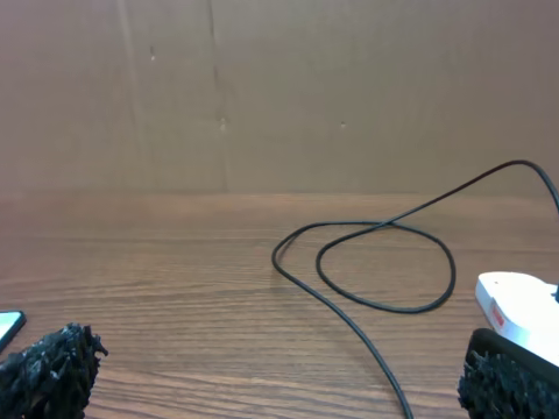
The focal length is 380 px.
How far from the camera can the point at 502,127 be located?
0.556m

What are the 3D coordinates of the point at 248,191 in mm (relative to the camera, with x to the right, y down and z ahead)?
(-52, -31, 650)

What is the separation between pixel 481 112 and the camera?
0.551 metres

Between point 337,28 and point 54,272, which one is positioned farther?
point 337,28

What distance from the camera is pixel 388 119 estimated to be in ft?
1.878

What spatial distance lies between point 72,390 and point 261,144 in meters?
0.548

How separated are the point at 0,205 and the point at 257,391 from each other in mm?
598

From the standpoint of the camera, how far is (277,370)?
1.022 ft

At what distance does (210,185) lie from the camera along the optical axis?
0.654m

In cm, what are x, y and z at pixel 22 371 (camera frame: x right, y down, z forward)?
(-4.7, 3.0, 7.0)

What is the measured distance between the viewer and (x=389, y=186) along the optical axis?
61.7 cm

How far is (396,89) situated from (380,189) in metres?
0.159

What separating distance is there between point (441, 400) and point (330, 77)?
0.442 m

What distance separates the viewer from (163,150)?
25.12 inches

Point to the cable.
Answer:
[376,352]

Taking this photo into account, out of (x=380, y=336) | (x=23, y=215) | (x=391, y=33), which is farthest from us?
(x=23, y=215)

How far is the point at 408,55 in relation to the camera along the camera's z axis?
53.2 cm

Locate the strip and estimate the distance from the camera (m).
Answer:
[532,307], 0.285 m

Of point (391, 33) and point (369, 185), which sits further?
point (369, 185)
